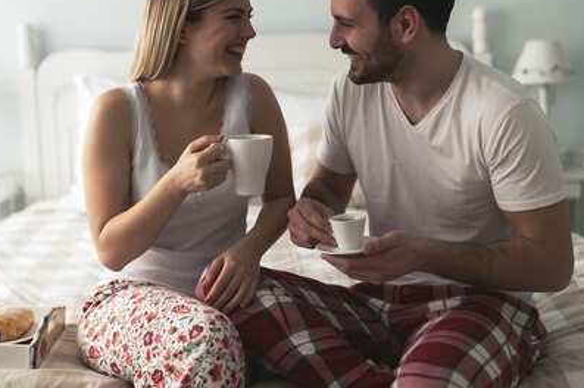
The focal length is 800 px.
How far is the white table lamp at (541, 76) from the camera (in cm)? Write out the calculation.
Endpoints: (530, 39), (548, 115)
Physical span: about 29.5 cm
Span in the image = sqrt((548 - 530)^2 + (115 - 39)^2) = 78 px
Distance = focal length * physical span / span in the image = 800 * 29.5 / 78 = 302.6 cm
